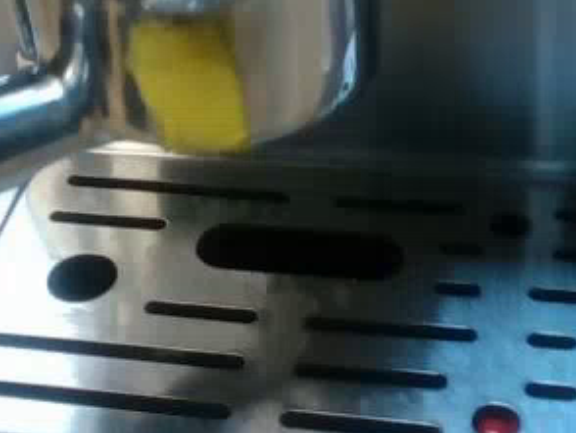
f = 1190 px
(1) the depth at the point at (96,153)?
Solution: 14.2 inches
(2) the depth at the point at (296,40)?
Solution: 7.3 inches
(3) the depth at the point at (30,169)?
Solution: 7.8 inches
